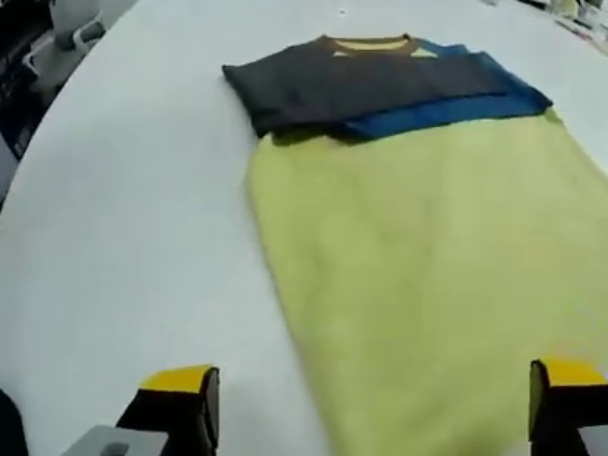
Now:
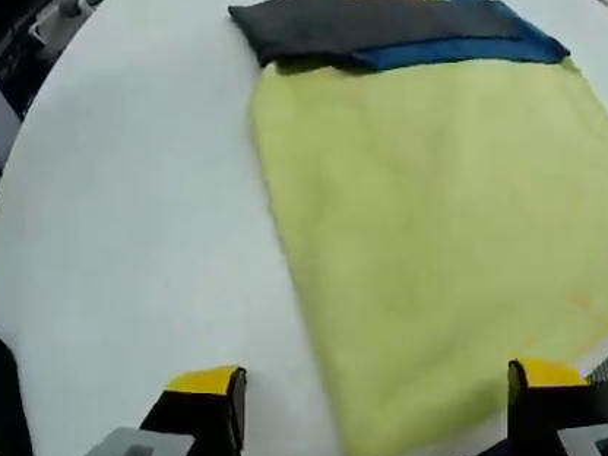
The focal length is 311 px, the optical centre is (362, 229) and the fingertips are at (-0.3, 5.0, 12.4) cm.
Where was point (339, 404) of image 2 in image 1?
[341, 447]
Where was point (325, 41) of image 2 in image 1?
[318, 109]
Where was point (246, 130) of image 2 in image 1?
[244, 202]
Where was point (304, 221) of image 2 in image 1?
[302, 286]
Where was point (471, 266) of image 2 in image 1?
[462, 326]
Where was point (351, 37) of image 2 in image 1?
[343, 104]
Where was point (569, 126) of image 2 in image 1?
[553, 177]
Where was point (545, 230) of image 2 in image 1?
[531, 285]
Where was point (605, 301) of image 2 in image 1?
[589, 343]
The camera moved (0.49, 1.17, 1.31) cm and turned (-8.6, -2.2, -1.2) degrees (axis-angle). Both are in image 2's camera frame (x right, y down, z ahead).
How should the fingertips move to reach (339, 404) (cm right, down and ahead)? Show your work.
Match in image 1: (341, 447)
Lens distortion: too large to triangulate
Depth ≈ 11.7 cm
Right of the camera ≈ -1.0 cm
Down from the camera ≈ 7.5 cm
From the fingertips = (right, down, depth) - fingertips = (-1.0, 7.5, 11.7) - (-0.3, 5.0, 12.4) = (-0.7, 2.5, -0.7) cm
Between the fingers? no
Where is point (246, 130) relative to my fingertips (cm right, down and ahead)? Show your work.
Match in image 1: (244, 202)
Lens distortion: too large to triangulate
Depth ≈ 17.5 cm
Right of the camera ≈ -7.1 cm
Down from the camera ≈ -6.1 cm
From the fingertips = (right, down, depth) - fingertips = (-7.1, -6.1, 17.5) - (-0.3, 5.0, 12.4) = (-6.8, -11.1, 5.1) cm
Between the fingers? no
